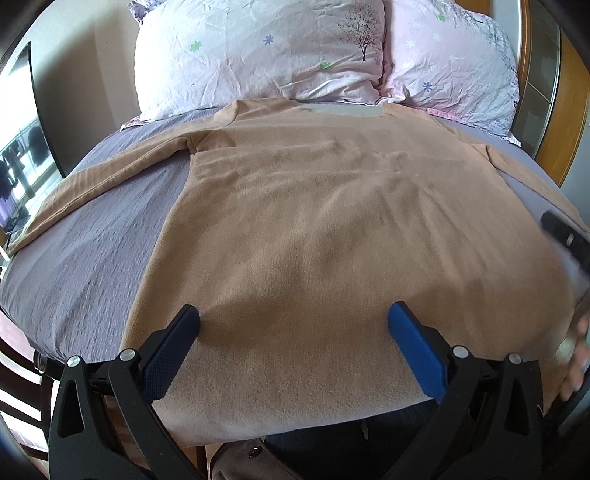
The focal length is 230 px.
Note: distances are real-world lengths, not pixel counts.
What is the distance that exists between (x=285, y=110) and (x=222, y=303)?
0.343 metres

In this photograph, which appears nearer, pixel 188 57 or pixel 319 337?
pixel 319 337

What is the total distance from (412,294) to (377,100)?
0.442 metres

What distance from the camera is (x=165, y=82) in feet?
1.036

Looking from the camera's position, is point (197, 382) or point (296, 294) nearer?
point (197, 382)

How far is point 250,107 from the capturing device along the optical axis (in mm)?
333

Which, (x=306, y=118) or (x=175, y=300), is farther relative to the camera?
(x=306, y=118)

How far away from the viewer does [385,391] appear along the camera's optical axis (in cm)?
8.6

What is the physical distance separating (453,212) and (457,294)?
0.089 metres

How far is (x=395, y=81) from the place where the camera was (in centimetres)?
37.5

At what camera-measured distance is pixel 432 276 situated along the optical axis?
125 mm

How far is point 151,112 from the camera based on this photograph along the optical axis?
364 mm

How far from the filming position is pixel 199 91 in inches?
13.36

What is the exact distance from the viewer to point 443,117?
412 millimetres

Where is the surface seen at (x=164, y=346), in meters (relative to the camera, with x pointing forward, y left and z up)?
(0.071, 0.050, -0.041)

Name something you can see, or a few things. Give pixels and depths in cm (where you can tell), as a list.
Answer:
- bed [92, 240]
- tan sweater [313, 221]: 15.4 cm
- pillowcases [258, 55]: 30.4 cm

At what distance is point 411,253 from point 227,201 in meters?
0.139

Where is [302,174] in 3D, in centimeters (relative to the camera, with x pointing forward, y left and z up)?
(19.4, -0.8, 5.8)
